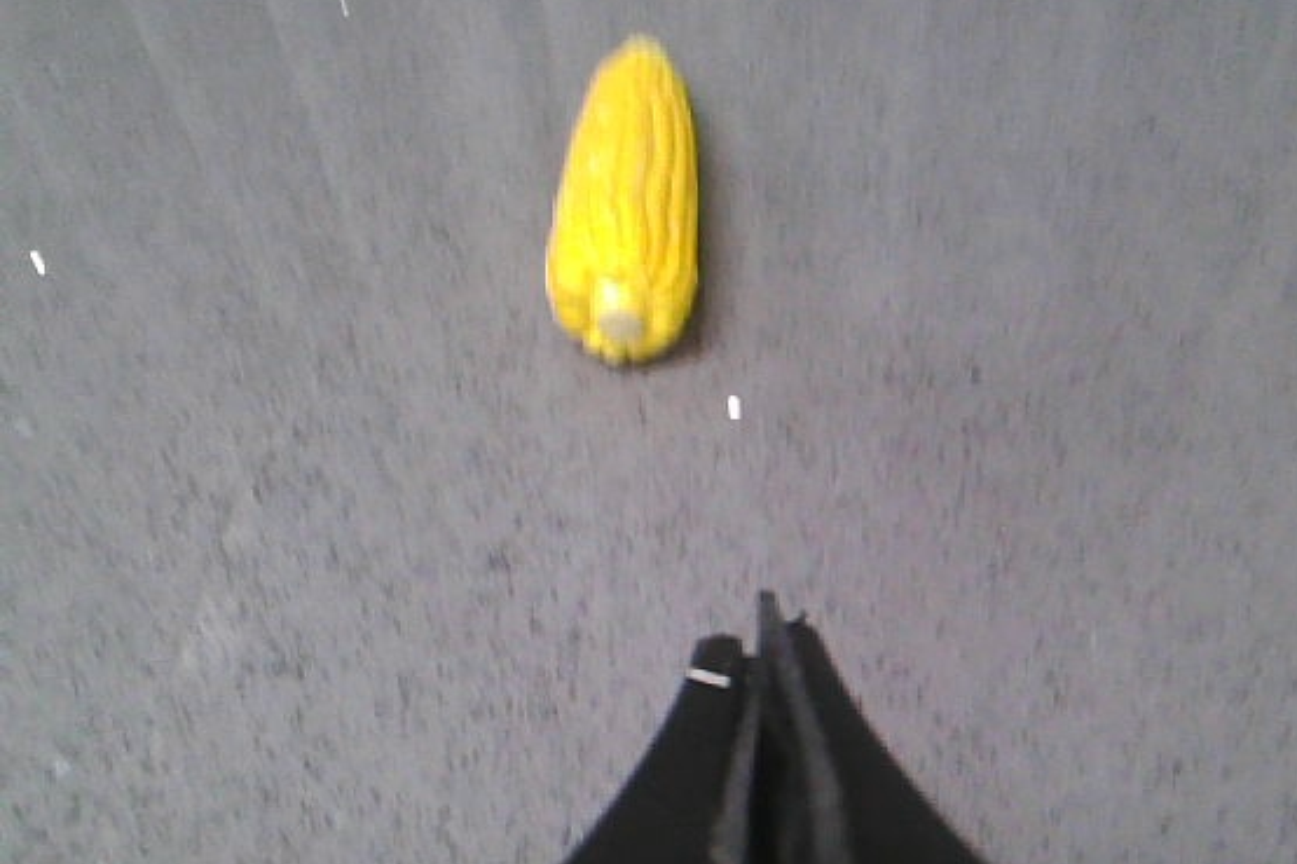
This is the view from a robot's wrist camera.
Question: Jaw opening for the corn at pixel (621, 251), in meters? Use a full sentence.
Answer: Width-wise, the corn at pixel (621, 251) comes in at 0.050 m.

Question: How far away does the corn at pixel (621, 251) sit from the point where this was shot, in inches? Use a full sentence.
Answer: The corn at pixel (621, 251) sits 14.6 in from the camera.

